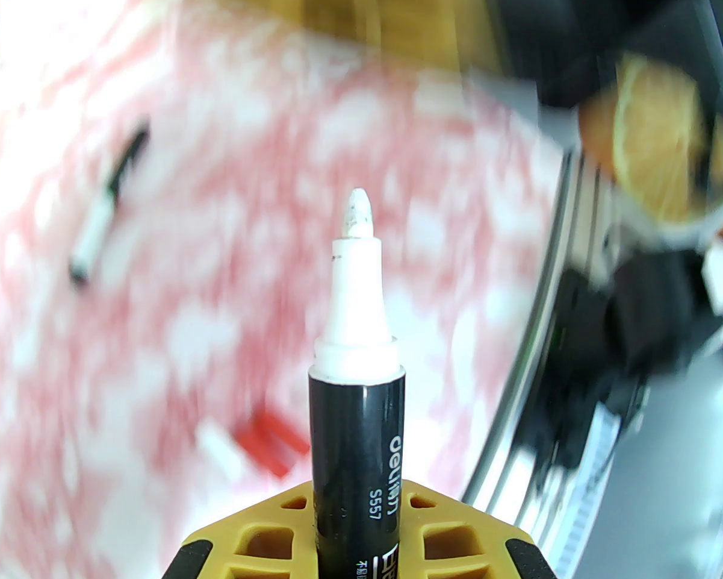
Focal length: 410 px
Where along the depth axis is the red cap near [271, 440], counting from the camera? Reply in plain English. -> Roughly 21.2 centimeters.
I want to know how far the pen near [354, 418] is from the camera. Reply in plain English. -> Estimated at 5.4 centimeters.
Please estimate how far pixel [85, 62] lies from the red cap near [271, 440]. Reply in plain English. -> Approximately 42.2 centimeters.
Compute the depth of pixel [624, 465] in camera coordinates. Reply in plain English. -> It's 28.7 centimeters away.
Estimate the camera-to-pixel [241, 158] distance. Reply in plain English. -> The camera is 30.1 centimeters from pixel [241, 158].
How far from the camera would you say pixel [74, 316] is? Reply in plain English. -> About 21.3 centimeters.
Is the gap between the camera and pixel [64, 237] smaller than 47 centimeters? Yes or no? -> yes
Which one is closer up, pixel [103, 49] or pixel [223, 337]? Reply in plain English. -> It looks like pixel [223, 337] is nearer.
